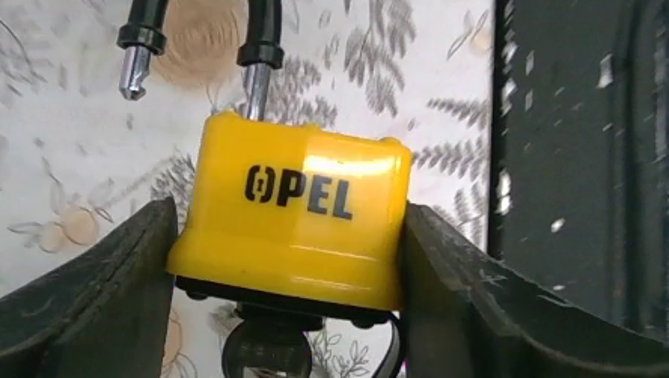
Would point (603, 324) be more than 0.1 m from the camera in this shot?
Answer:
no
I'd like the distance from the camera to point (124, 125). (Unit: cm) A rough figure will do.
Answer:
22 cm
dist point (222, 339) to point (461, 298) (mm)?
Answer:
139 mm
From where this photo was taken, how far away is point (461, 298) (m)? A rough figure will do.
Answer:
0.10 m
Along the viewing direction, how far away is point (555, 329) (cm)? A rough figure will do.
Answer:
8 cm
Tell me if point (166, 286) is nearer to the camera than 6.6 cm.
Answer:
no
